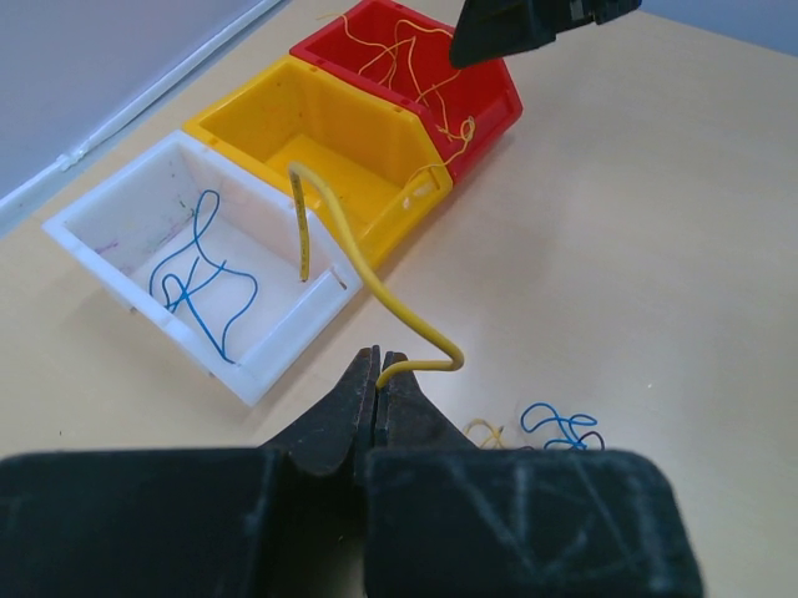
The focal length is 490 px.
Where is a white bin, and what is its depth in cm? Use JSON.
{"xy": [134, 221], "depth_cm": 35.6}
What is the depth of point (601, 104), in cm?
50.2
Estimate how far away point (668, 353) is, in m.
0.361
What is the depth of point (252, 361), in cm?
29.9
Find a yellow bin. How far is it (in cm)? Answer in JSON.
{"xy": [294, 112], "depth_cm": 44.2}
